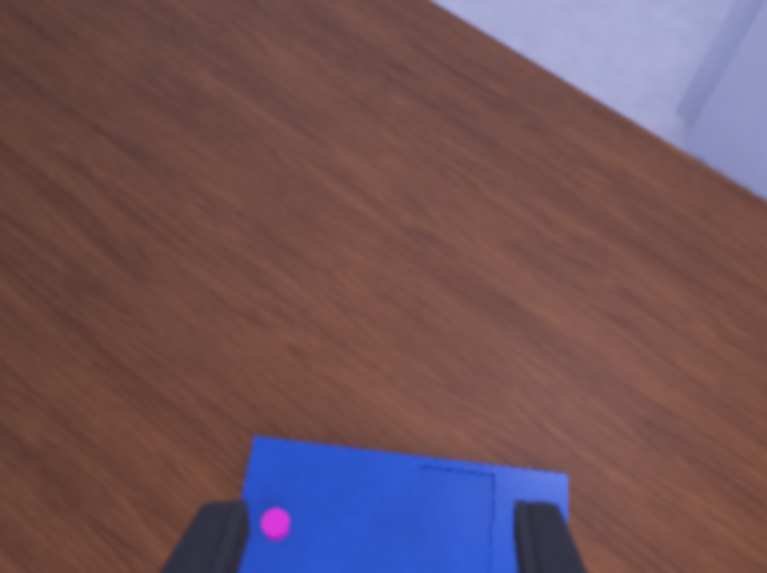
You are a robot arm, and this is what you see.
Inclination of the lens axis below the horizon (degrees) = 62
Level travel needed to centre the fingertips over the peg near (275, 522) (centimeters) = 7.9
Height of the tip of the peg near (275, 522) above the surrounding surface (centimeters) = 1.2
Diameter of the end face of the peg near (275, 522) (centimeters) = 1.4
